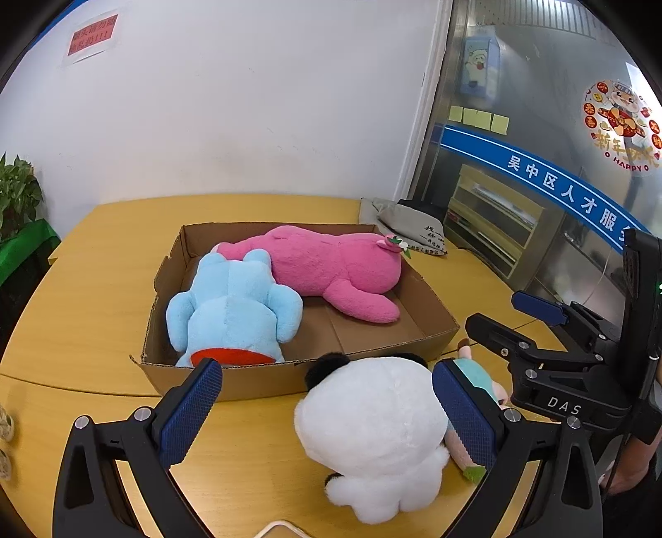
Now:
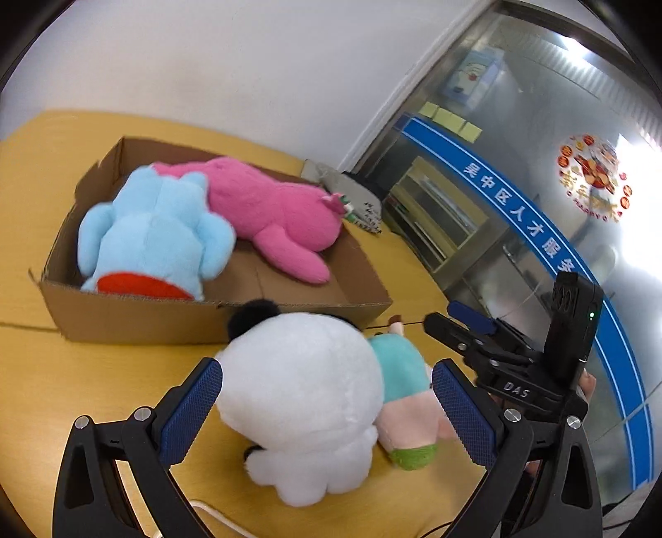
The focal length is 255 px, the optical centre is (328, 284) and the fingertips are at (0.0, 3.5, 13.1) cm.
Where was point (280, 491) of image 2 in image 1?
[356, 510]
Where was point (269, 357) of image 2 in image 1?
[339, 400]
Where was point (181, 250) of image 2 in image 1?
[257, 322]
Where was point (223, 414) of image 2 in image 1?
[307, 450]
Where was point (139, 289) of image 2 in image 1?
[227, 360]
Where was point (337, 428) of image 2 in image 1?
[399, 453]
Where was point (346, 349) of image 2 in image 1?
[405, 385]
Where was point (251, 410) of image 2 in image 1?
[327, 444]
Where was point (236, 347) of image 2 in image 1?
[313, 395]
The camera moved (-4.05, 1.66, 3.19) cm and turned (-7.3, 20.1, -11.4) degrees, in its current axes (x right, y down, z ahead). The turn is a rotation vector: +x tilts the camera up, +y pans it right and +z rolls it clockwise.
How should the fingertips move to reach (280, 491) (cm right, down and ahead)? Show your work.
Same point in image 1: (356, 510)
Lens distortion: too large to triangulate
Depth by eye ≈ 17.3 cm
Right of the camera ≈ -4.3 cm
Down from the camera ≈ 18.8 cm
Offset = (right, down, depth) − fingertips = (-4.3, 18.8, 17.3) − (0.0, 3.5, 13.1) = (-4.3, 15.3, 4.2) cm
Between the fingers? no
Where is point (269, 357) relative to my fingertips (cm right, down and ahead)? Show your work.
Same point in image 1: (339, 400)
Lens distortion: small
Corrected for the turn = (339, 400) rotated by (7.3, -20.1, 11.4) degrees = (228, 359)
Disparity in x = 228 − 269 = -41 px
Pixels from centre = 228 − 328 = -100 px
Depth = (focal length × move right − pixels from centre × move ahead) / disparity = (255 × (-4.05) − (-100) × 3.19) / (-41) = (-1032.75 − (-319)) / (-41) = -713.75 / (-41) = 17.4 cm
Right of the camera ≈ -4.2 cm
Down from the camera ≈ 5.2 cm
Offset = (right, down, depth) − fingertips = (-4.2, 5.2, 17.4) − (0.0, 3.5, 13.1) = (-4.2, 1.7, 4.3) cm
Between the fingers? no
